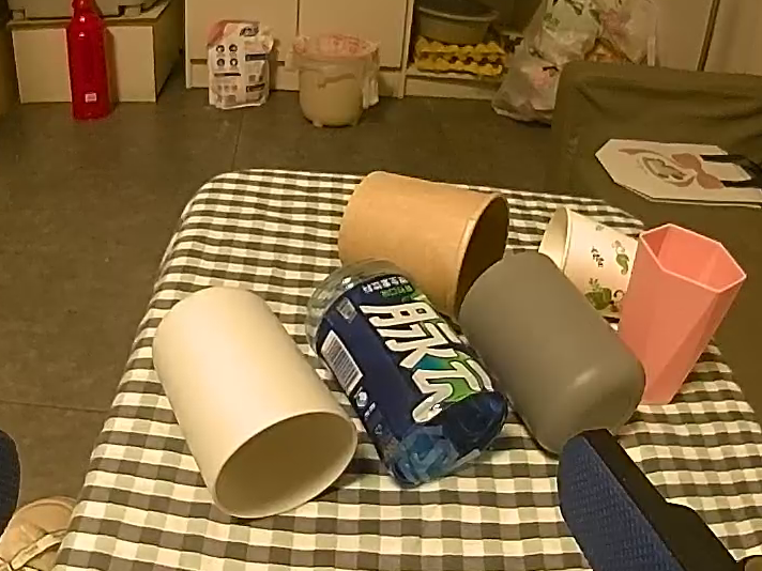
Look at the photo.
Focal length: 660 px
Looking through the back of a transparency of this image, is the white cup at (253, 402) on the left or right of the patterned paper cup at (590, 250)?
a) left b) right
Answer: b)
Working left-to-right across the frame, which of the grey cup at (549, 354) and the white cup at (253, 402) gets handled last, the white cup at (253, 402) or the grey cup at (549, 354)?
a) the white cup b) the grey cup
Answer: b)
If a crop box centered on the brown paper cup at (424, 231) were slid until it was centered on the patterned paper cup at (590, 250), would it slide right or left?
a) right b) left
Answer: a)
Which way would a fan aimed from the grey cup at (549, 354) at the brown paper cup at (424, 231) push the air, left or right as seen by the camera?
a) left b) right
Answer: a)
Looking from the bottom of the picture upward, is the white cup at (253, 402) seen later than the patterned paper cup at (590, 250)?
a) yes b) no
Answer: b)
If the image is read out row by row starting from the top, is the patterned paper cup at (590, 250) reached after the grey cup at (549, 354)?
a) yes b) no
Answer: b)
